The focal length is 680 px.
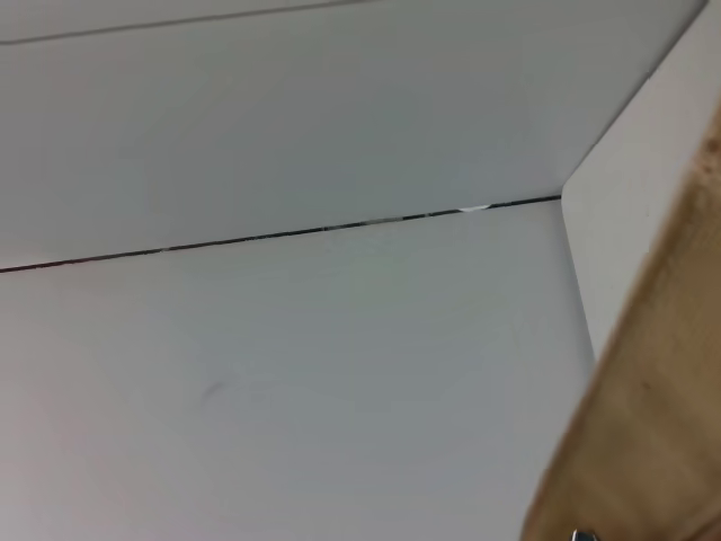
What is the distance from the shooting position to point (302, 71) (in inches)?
19.12

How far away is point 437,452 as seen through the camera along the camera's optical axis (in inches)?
29.52

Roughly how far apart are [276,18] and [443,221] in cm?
42.2

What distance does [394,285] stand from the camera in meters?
0.791

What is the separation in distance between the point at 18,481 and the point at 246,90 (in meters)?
0.514

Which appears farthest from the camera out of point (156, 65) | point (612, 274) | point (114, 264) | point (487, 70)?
point (114, 264)

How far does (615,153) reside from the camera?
25.52 inches

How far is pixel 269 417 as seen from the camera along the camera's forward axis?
0.753 meters

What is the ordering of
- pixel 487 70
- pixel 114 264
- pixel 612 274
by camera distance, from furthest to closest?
1. pixel 114 264
2. pixel 612 274
3. pixel 487 70

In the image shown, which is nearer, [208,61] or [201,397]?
[208,61]

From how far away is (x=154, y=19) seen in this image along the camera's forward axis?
41.1 centimetres

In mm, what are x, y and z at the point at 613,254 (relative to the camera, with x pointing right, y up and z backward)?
(245, 18, -684)

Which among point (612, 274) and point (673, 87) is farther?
point (612, 274)

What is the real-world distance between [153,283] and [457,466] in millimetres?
398

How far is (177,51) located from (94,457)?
485 millimetres

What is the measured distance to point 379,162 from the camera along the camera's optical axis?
2.132 feet

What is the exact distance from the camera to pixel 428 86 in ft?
1.740

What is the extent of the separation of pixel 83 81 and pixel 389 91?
0.714 feet

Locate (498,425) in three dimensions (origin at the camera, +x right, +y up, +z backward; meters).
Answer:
(0.145, -0.170, -0.760)

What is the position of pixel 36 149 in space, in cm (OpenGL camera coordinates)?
(-25.8, 9.6, -53.7)

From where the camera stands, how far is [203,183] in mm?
636

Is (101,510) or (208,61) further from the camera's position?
(101,510)

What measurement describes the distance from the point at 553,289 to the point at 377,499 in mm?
312
